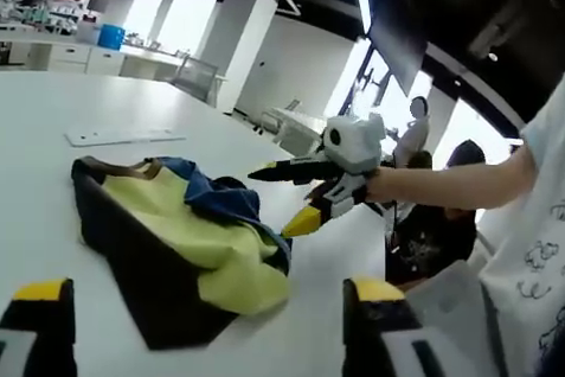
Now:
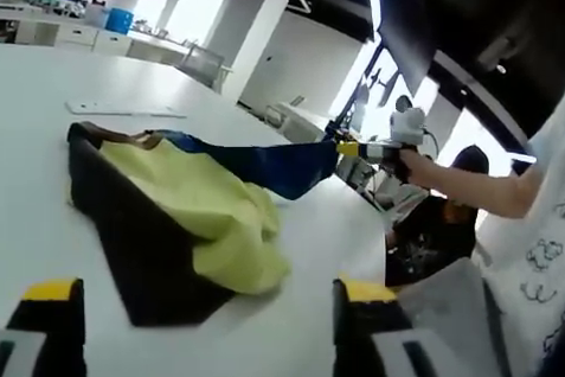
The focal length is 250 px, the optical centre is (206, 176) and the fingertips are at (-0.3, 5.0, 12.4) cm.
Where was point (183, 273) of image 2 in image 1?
[189, 301]
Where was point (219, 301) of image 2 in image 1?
[224, 323]
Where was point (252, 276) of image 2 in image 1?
[254, 299]
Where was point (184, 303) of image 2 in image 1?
[192, 327]
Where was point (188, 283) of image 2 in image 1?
[195, 309]
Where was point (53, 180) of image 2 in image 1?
[62, 218]
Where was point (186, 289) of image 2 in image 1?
[193, 315]
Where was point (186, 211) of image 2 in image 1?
[188, 244]
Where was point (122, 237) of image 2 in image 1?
[132, 271]
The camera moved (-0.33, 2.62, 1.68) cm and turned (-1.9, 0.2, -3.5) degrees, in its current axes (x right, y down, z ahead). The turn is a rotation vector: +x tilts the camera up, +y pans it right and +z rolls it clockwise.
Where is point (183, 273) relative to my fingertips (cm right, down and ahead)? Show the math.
In image 1: (189, 301)
Lens distortion: too large to triangulate
Depth by eye: about 20.1 cm
Right of the camera: about -2.0 cm
Down from the camera: about 8.2 cm
From the fingertips = (right, down, depth) - fingertips = (-2.0, 8.2, 20.1) - (-0.3, 5.0, 12.4) = (-1.7, 3.2, 7.7) cm
Would closing now pinch that exact spot? no
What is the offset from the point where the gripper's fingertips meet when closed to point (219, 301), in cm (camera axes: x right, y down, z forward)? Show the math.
In image 1: (224, 323)
Lens distortion: too large to triangulate
Depth by eye: about 20.1 cm
Right of the camera: about 1.2 cm
Down from the camera: about 11.1 cm
From the fingertips = (right, down, depth) - fingertips = (1.2, 11.1, 20.1) - (-0.3, 5.0, 12.4) = (1.5, 6.1, 7.7) cm
Would closing now pinch that exact spot? no
